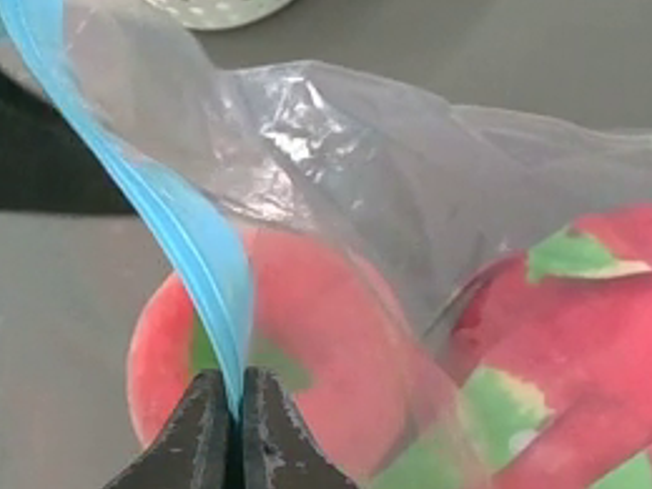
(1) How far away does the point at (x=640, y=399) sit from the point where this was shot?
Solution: 24.0 centimeters.
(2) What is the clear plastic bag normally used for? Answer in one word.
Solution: Storage
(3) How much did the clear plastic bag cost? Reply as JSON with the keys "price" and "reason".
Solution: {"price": null, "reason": "The photo does not show what the bag cost, so I can't tell."}
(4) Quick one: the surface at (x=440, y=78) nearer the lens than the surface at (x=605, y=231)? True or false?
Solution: False.
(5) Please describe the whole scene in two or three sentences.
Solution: A worn, dark gripper is at the blue edge of a clear plastic zip bag. Behind or inside the see-through plastic are rounded red and pink shapes with green patches, over a grey surface. Part of a pale, speckled object shows at the top edge.
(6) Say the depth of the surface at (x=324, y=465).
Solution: 10.4 centimeters.
